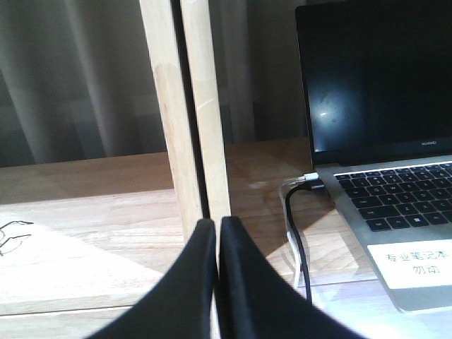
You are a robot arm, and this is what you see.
Q: Does the end effector need a leftward or rightward shift to align with the dark keyboard at (407, 197)?
A: Right
Q: What forward advance puts the fingertips level with the dark keyboard at (407, 197)?
A: 23.7 cm
